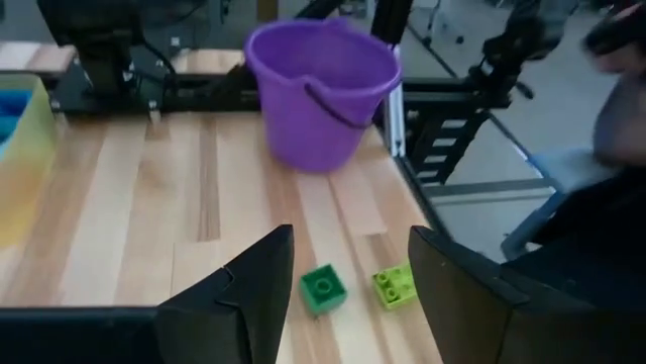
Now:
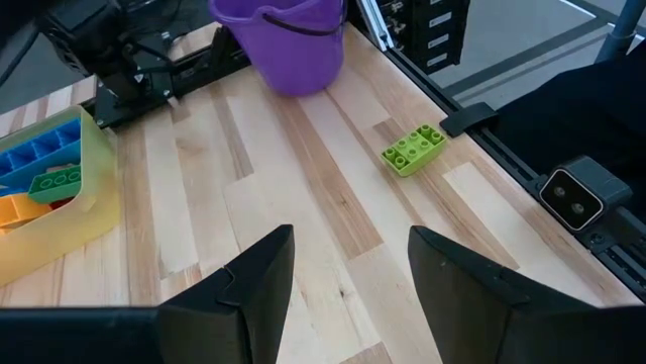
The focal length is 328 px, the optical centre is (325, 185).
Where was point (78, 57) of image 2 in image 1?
[66, 28]
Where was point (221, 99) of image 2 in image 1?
[211, 136]
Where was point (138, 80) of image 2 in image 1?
[126, 78]
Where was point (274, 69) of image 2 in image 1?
[285, 135]
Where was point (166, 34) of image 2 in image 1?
[175, 40]
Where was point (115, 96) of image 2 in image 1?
[89, 82]
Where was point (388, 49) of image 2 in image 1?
[398, 155]
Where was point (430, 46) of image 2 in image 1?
[427, 160]
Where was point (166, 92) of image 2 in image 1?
[151, 103]
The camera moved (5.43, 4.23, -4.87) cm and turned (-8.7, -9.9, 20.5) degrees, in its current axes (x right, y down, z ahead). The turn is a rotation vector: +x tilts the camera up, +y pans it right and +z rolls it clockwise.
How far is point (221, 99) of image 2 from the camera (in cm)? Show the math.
In image 1: (211, 136)
Lens distortion: small
Without the rotation = (211, 136) rotated by (8.7, 9.9, -20.5) degrees = (250, 121)
Shift in x = 250 - 221 = 29 px
Pixels from centre = 250 - 325 = -75 px
Depth = (focal length * move right - pixels from centre * move ahead) / shift = (328 * 5.43 - (-75) * (-4.87)) / 29 = (1781.04 - 365.25) / 29 = 1415.79 / 29 = 48.8 cm
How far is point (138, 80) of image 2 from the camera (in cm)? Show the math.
In image 1: (126, 78)
Lens distortion: small
Without the rotation = (126, 78) rotated by (8.7, 9.9, -20.5) degrees = (158, 99)
Shift in x = 158 - 138 = 20 px
Pixels from centre = 158 - 325 = -167 px
Depth = (focal length * move right - pixels from centre * move ahead) / shift = (328 * 5.43 - (-167) * (-4.87)) / 20 = (1781.04 - 813.29) / 20 = 967.75 / 20 = 48.4 cm
